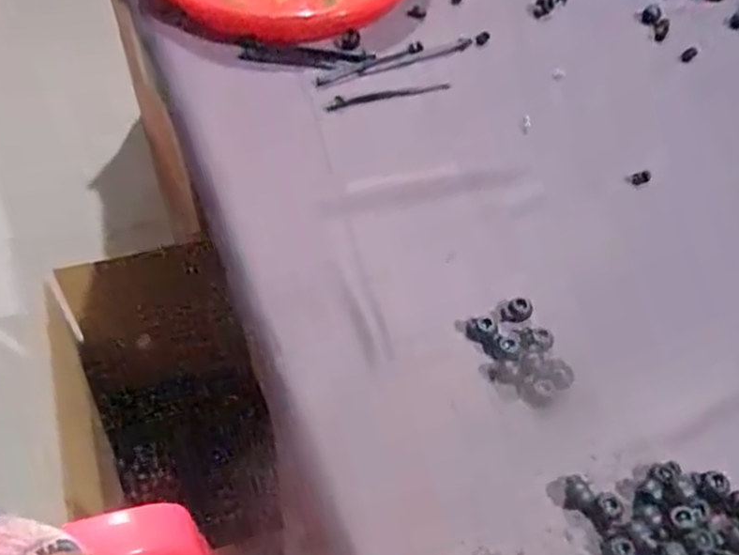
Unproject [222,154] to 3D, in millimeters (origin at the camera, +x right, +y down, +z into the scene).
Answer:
(-122, -95, 618)

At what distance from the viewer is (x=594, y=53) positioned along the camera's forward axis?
646 mm

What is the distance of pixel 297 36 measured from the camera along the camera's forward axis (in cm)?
63.8

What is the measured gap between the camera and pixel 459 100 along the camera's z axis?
609 millimetres

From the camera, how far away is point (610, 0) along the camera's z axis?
712 millimetres

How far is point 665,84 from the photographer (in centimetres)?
62.0

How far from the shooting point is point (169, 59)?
62.1 cm

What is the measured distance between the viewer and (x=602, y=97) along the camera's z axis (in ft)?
1.969

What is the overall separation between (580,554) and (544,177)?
0.903 feet

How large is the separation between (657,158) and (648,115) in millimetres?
45

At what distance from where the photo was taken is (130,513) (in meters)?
0.396

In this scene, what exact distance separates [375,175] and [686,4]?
1.194 ft

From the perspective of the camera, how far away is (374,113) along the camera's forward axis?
600 mm

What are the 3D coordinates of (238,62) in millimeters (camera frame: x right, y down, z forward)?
(-108, -170, 630)

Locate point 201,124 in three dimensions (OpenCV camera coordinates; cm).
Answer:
(-13.9, -11.9, 61.8)
